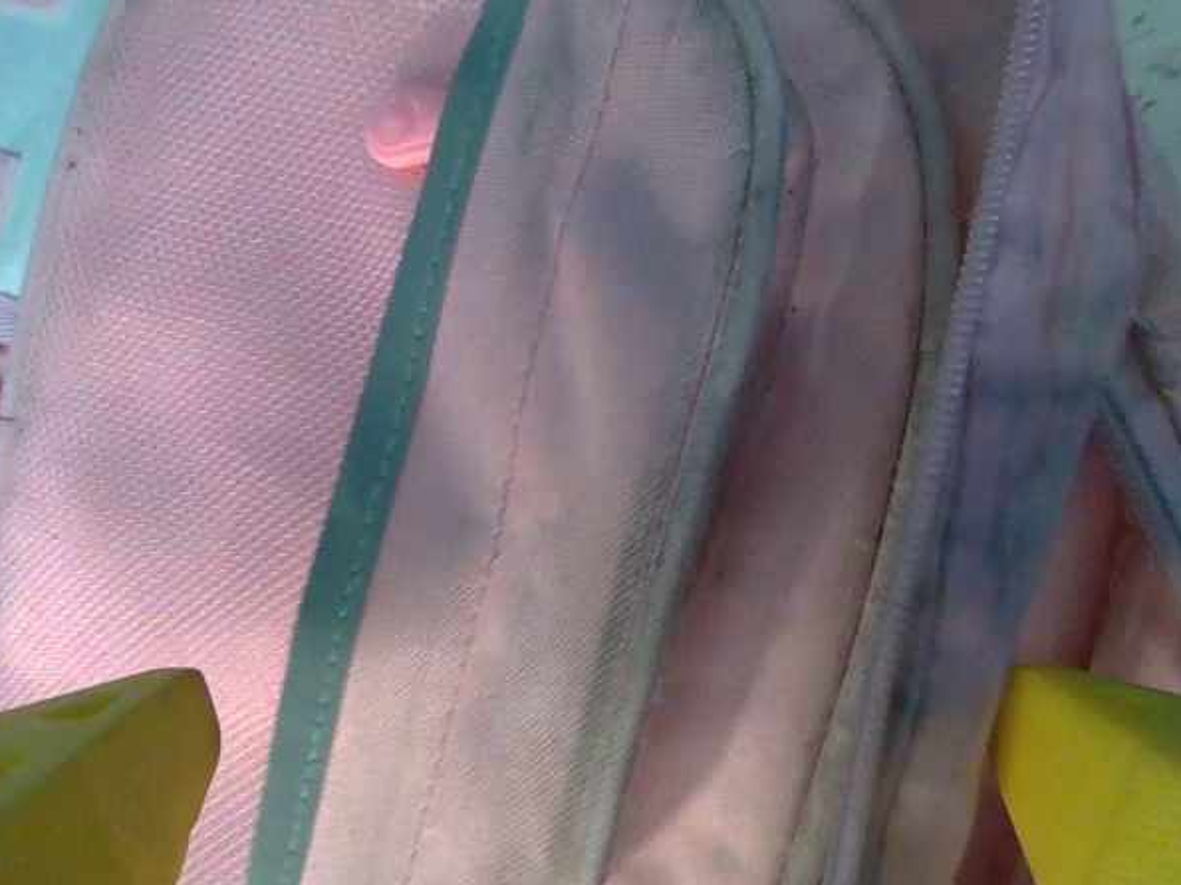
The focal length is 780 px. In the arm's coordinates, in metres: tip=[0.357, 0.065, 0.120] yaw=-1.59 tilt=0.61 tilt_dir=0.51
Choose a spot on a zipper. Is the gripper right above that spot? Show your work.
Zipper: pixel (979, 268)
Where the gripper would land: (634, 677)
Offset right in the picture ≈ 0.044 m
Offset up in the picture ≈ 0.053 m
Picture right, in the arm's axes = (cos(yaw), sin(yaw)) = (cos(-1.59), sin(-1.59)) = (-0.019, -1.000)
Picture up, in the arm's axes = (-sin(yaw), cos(yaw)) = (1.000, -0.019)
Move = offset right × picture right + offset up × picture up = 0.044 × (-0.019, -1.000) + 0.053 × (1.000, -0.019) = (0.052, -0.045) m
Goal = tip + move = (0.357, 0.065) + (0.052, -0.045) = (0.409, 0.020) m
Distance to move = √(0.052² + (-0.045)²) = 0.069 m
Lined up (within 0.02 m)? 0.069 ≥ 0.02, so no
